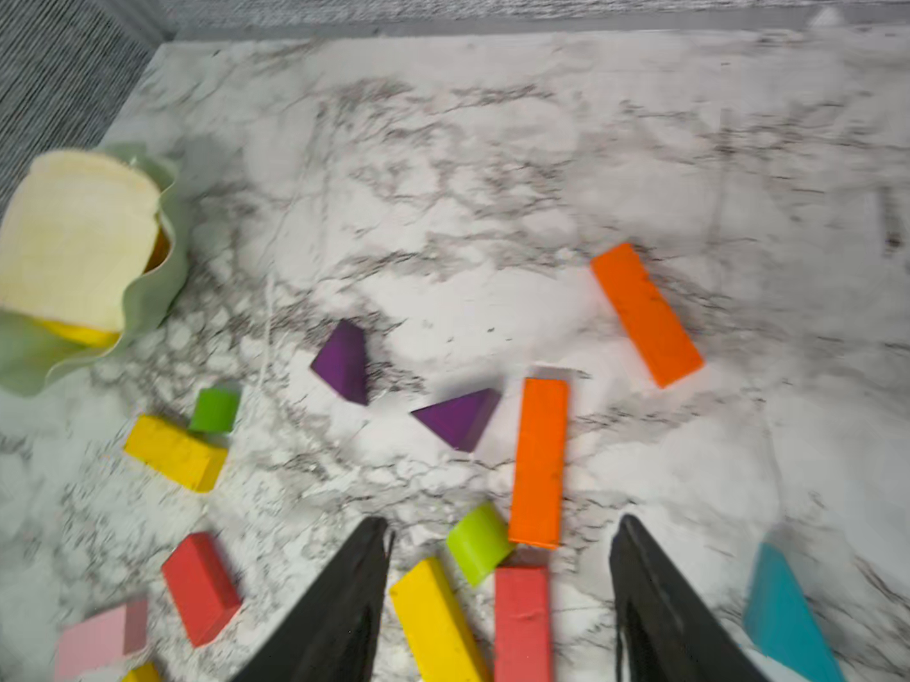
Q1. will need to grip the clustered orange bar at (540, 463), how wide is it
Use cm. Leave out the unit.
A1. 3.0

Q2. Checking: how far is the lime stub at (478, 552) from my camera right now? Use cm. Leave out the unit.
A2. 24.9

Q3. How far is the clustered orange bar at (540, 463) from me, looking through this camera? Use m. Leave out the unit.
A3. 0.260

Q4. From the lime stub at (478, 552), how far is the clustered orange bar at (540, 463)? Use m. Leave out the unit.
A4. 0.058

